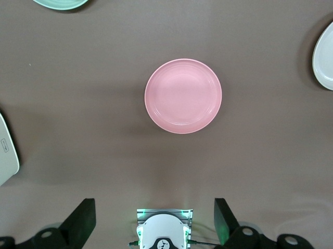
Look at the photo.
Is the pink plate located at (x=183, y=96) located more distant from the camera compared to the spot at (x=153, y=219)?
no
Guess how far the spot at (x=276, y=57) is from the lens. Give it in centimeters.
approximately 51 centimeters
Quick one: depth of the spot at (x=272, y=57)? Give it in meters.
approximately 0.51 meters
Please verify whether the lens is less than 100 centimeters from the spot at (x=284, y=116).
yes
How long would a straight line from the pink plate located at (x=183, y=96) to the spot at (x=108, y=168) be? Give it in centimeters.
approximately 32 centimeters
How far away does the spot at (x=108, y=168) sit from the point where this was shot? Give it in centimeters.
approximately 62 centimeters
